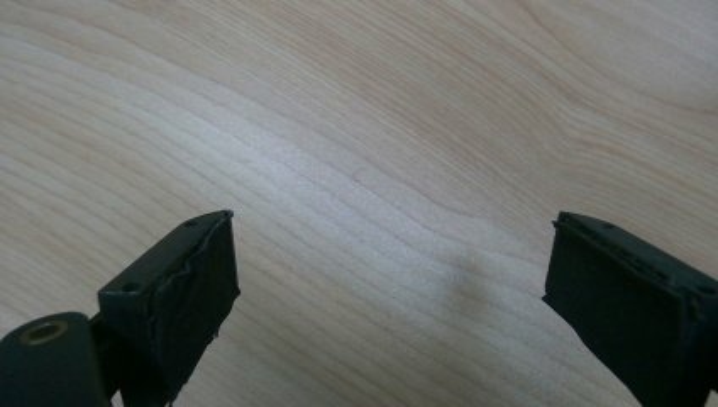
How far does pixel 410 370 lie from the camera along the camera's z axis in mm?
121

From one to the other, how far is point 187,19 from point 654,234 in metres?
0.200

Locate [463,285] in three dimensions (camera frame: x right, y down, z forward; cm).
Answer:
(3.6, 2.9, 12.8)

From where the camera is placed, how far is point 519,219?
0.438 feet

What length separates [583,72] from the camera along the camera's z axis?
5.84 inches

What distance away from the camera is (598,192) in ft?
0.447

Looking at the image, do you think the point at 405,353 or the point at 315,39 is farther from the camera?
the point at 315,39

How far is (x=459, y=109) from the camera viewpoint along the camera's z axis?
14.3 cm

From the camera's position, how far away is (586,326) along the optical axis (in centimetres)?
8.0

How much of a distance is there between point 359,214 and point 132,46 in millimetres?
115

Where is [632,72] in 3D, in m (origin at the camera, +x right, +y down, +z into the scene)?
(0.112, -0.053, 0.149)

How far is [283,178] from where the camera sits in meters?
0.136

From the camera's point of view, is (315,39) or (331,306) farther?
(315,39)

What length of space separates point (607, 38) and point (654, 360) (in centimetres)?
14.1

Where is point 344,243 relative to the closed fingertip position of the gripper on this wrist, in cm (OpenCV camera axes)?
(-1.4, 0.8, 1.8)

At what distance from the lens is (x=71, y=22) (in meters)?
0.150

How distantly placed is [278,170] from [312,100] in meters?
0.031

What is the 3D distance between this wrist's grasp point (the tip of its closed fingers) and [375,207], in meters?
0.022

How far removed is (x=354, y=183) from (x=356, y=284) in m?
0.036

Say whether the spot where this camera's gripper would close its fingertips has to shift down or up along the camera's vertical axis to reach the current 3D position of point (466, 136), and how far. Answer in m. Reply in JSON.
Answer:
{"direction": "up", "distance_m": 0.032}

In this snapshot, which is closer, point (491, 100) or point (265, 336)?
point (265, 336)

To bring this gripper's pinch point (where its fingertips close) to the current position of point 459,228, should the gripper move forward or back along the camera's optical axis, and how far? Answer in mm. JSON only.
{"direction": "forward", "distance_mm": 20}

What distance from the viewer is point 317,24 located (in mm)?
152

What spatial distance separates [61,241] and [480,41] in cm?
17.6

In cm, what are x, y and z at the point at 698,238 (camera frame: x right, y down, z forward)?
(12.4, 1.3, 13.3)
